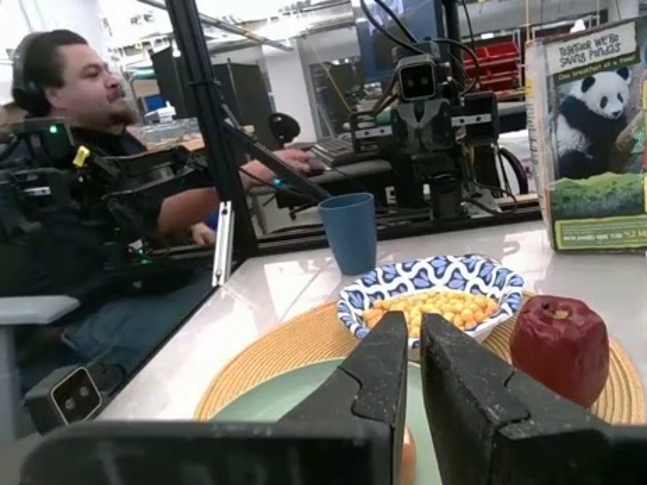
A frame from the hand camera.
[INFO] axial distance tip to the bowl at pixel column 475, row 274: 354 millimetres
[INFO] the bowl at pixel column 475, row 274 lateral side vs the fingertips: Right
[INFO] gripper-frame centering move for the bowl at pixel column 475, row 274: Right by 99 millimetres and down by 135 millimetres
